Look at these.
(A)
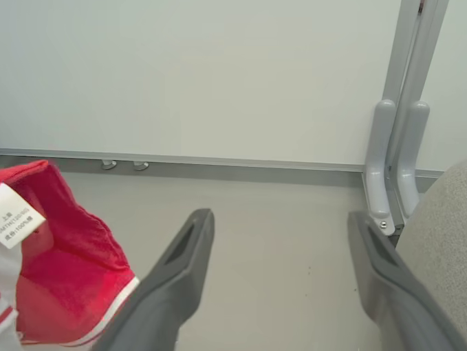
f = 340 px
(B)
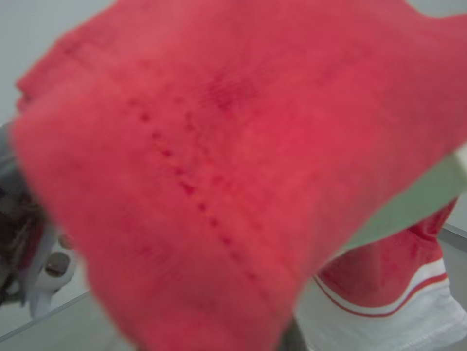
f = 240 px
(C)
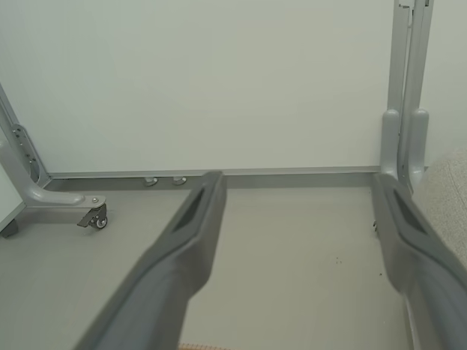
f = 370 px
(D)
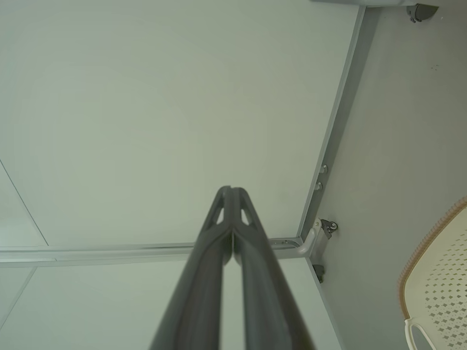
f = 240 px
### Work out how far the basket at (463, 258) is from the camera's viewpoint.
16.1 inches

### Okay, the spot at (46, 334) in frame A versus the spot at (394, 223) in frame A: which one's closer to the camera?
the spot at (46, 334) in frame A

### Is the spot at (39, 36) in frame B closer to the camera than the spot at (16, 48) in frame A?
yes

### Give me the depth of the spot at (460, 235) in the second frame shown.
26.6 inches

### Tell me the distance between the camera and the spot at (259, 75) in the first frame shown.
26.5 inches

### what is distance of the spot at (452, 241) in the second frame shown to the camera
27.5 inches

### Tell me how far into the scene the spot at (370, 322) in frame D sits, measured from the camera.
30.3 inches

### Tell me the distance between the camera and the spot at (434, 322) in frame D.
16.5 inches

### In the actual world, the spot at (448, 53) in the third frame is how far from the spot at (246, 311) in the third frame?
26.5 inches

